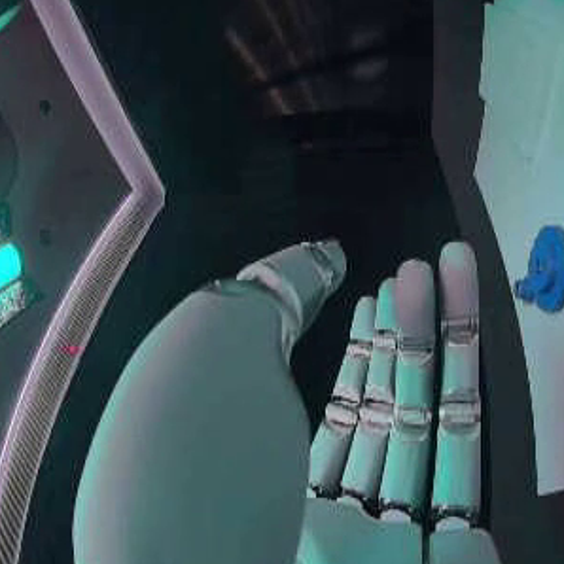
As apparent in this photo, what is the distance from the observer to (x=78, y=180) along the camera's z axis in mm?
1251

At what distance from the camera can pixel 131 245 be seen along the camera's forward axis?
145.1cm

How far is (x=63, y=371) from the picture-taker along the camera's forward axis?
1.12m

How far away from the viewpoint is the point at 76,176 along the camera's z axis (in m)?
1.24

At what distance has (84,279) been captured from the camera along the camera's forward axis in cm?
124.6

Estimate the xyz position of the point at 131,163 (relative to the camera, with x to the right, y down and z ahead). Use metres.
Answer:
(-0.963, -0.654, 1.472)

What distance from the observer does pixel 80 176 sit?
4.138 ft

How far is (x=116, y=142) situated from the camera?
139.9 cm

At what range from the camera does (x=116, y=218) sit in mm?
1389

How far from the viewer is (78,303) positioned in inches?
47.86
